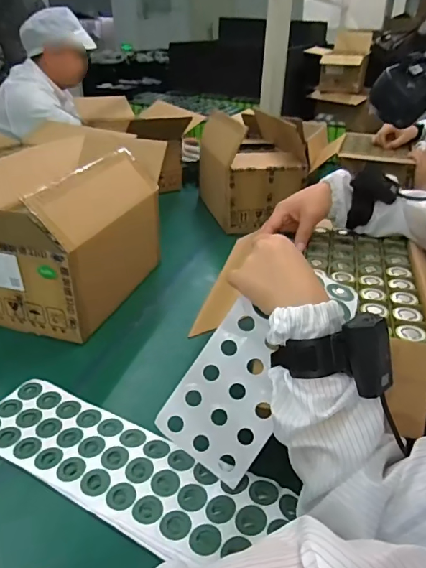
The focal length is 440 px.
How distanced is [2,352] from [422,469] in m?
0.60

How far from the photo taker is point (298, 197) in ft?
2.10

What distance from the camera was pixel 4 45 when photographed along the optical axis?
214.6cm

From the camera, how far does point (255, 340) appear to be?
46.5cm

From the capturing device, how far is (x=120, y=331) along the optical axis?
0.73m

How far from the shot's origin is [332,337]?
0.39 m

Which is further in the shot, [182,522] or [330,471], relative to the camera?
[182,522]

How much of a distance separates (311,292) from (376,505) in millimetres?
186

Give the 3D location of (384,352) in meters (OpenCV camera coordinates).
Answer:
(0.146, 0.058, 0.375)

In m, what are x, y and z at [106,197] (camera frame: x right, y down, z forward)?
(-0.171, -0.138, 0.718)

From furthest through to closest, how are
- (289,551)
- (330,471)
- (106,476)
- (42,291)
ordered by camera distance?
(42,291) → (106,476) → (330,471) → (289,551)

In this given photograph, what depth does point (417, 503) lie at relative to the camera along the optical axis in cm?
35.5

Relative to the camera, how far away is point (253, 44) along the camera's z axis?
2539mm

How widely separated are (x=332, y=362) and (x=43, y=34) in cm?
153.5

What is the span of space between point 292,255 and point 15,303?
46.3cm

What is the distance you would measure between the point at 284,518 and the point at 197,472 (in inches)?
4.24

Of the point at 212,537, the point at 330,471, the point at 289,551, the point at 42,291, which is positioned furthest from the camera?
the point at 42,291

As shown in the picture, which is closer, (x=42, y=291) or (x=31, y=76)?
(x=42, y=291)

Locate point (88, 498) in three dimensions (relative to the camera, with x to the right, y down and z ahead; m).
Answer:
(-0.132, 0.227, 0.467)

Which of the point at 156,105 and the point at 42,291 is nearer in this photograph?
the point at 42,291

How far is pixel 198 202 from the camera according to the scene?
126.0 cm

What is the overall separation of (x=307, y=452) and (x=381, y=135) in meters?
1.06

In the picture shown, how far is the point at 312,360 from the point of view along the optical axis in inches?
15.38
